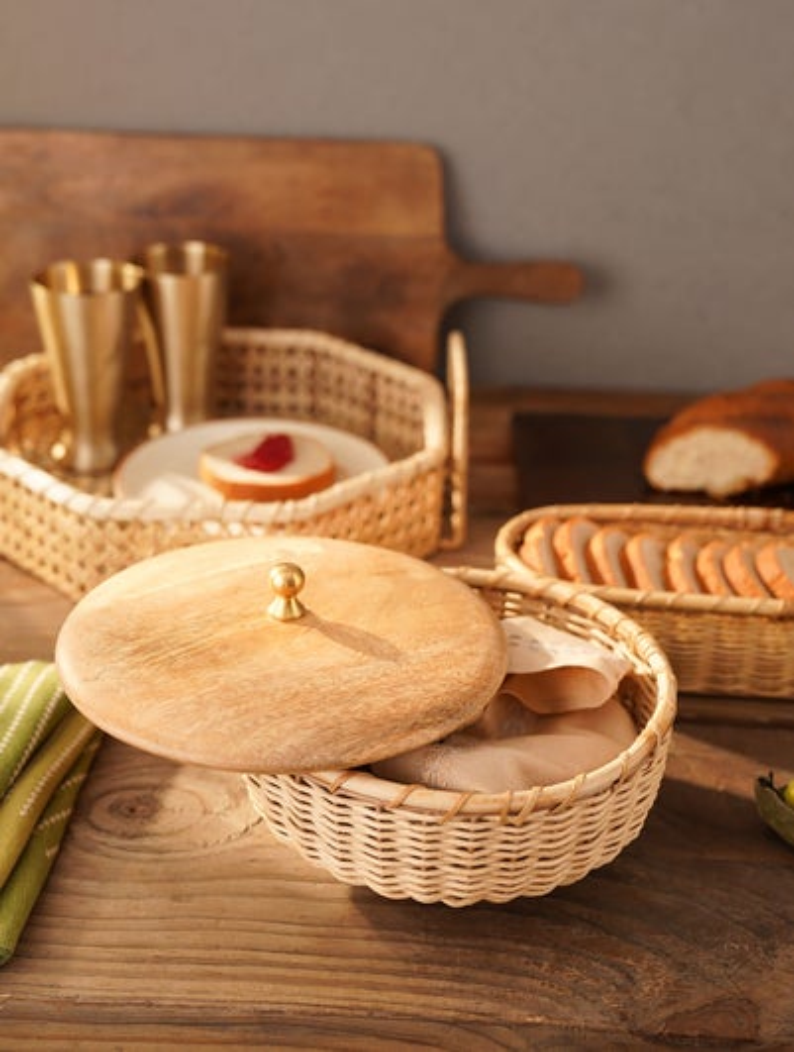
* **the tall brass cup seen at x=88, y=353 to the folded cloth napkin seen at x=531, y=720 straight line:** 470mm
* **the round wooden lid seen at x=270, y=668 to the oval woven basket seen at x=480, y=821 straight line:** 133mm
* **the bread basket seen at x=365, y=710 to the white ceramic plate seen at x=183, y=450 straight line:** 469mm
* **the tall brass cup seen at x=88, y=353 long side:** 147mm
* **the bread basket seen at x=365, y=710 long side:** 302mm
* **the white ceramic plate seen at x=183, y=450 span:** 176mm
* **the round wooden lid seen at x=270, y=668 estimated length:** 226mm
